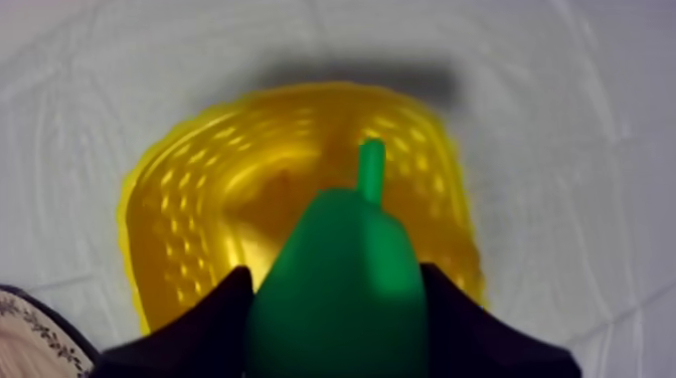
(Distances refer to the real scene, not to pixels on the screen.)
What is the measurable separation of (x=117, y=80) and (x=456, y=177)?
283mm

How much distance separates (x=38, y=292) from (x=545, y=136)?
1.600 ft

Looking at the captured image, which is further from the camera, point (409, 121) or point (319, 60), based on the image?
point (319, 60)

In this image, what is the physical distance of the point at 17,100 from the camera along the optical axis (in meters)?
0.276

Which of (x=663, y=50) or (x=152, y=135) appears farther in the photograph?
(x=663, y=50)

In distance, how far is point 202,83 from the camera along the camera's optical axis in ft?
0.952

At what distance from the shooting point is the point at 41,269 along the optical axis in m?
0.275

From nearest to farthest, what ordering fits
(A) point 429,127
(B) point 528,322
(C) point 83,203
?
(A) point 429,127
(C) point 83,203
(B) point 528,322

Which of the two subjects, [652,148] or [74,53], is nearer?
[74,53]

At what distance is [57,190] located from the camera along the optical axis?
27.8 centimetres

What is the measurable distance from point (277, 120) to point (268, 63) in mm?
90

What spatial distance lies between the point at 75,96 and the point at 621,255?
536 millimetres

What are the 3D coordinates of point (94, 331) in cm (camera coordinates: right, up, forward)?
(-22.7, -12.5, 27.8)

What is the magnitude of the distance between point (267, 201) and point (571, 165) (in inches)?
10.41

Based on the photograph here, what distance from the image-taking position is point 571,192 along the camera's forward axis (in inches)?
12.24

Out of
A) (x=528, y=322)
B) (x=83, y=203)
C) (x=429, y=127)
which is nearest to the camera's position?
(x=429, y=127)

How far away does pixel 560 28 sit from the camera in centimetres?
31.6

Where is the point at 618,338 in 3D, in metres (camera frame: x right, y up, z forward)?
(0.277, -0.152, 0.313)

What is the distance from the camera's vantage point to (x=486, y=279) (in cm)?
30.3

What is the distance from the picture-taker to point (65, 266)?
27.7cm

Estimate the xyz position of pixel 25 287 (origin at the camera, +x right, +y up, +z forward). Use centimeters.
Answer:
(-31.1, -9.3, 27.3)

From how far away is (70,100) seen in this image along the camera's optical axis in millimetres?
281

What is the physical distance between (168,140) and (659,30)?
1.671 feet
